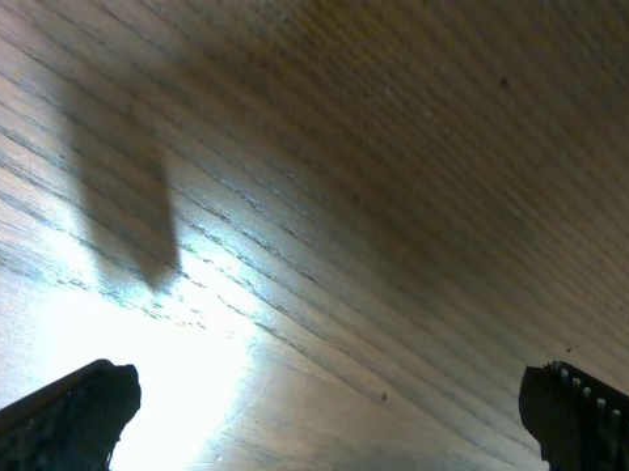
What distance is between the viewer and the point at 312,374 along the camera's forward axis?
0.14 metres

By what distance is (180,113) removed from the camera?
3.97 inches

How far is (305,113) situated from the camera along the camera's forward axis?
104mm

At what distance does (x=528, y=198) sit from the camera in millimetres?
121

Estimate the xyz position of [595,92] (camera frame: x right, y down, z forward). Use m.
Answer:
(0.076, -0.039, 0.111)

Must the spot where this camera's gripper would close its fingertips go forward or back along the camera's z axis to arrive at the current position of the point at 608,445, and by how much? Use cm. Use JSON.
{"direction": "back", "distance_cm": 2.4}

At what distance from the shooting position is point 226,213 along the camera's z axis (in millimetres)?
112

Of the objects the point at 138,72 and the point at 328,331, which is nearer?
the point at 138,72

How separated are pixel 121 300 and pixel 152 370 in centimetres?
2.5

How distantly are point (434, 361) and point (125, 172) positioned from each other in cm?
10.9

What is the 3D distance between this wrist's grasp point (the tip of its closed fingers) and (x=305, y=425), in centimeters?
5.9

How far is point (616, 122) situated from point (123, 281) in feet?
0.47

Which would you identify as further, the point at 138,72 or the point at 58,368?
the point at 58,368

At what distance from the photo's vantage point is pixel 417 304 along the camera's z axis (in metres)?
0.13

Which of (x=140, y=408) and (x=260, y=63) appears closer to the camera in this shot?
(x=260, y=63)

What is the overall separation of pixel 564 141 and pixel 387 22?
6.0 cm

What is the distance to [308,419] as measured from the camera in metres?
0.14

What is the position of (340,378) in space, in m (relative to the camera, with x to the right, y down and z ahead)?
(0.008, 0.047, 0.138)

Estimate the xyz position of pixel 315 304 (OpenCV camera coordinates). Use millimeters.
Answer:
(0, 20, 126)

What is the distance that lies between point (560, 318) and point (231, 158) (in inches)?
4.69

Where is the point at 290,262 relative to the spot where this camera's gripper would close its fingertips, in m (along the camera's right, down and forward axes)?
(-0.010, -0.026, 0.025)

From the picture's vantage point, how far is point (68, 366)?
0.12 meters

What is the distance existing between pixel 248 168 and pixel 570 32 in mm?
88

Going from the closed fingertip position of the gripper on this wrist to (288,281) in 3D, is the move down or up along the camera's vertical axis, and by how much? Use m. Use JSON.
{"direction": "up", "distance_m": 0.021}

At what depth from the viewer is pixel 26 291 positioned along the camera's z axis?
0.11 metres

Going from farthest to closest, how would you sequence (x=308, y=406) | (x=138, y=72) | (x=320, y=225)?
(x=308, y=406) > (x=320, y=225) > (x=138, y=72)

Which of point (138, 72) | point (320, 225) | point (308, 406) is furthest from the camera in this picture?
point (308, 406)
